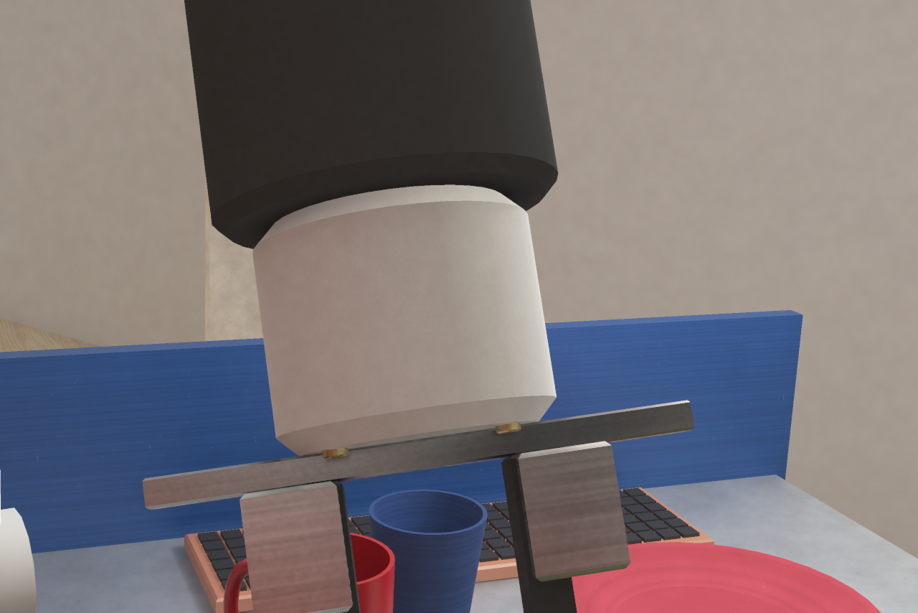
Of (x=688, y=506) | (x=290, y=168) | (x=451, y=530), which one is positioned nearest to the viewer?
(x=290, y=168)

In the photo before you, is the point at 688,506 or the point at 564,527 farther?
the point at 688,506

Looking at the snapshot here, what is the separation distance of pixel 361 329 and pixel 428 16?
5.9 centimetres

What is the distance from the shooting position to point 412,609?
940 millimetres

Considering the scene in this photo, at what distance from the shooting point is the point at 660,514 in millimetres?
1219

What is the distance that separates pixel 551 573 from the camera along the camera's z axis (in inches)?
10.17

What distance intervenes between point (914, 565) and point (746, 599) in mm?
189

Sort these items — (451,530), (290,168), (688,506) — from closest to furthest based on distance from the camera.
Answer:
(290,168) < (451,530) < (688,506)

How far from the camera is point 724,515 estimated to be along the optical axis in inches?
50.02

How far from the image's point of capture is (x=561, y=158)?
3.328 metres

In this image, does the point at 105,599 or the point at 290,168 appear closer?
the point at 290,168

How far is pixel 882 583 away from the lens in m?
1.137

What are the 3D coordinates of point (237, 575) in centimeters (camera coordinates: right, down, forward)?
(-14.5, 17.6, 89.3)

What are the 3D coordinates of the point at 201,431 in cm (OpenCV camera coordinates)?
(-21.7, 10.5, 114.6)

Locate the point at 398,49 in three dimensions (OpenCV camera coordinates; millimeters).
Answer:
(-11, -47, 250)

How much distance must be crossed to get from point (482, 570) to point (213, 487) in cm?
85.4

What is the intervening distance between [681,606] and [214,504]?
1.321ft

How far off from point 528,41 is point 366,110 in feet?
0.140

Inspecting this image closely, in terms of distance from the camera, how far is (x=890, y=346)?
2927 mm

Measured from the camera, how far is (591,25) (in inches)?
126.83

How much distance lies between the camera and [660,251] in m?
3.213

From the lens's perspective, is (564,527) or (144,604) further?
(144,604)

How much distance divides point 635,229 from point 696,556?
215.1 cm
